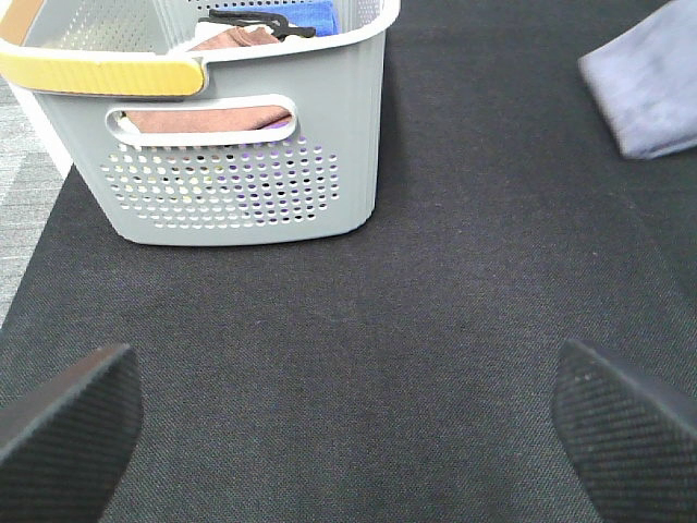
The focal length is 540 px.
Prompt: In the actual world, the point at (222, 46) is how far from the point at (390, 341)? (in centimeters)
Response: 32.1 centimeters.

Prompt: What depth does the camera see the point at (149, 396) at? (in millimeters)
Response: 369 millimeters.

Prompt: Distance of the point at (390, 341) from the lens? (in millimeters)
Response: 386 millimeters.

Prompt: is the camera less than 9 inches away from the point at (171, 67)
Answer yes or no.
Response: No.

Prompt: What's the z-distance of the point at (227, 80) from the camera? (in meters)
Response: 0.308 meters.

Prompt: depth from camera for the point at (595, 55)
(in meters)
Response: 0.550 meters.

